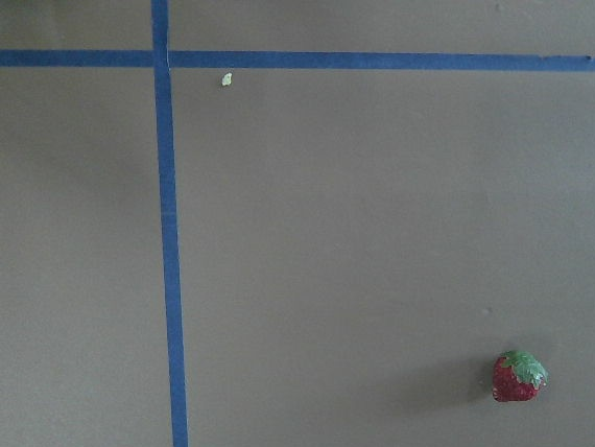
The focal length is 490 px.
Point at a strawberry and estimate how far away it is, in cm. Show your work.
Position in the image: (518, 378)
Edge pixels: (493, 376), (547, 376)
Apparent size = 547 - 493 = 54 px
Physical size: about 3.3 cm
Depth = focal length * physical size / apparent size = 490 * 3.3 / 54 = 29.9 cm
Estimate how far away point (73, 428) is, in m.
0.315
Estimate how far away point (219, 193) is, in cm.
30.1
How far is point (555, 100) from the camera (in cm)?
30.7
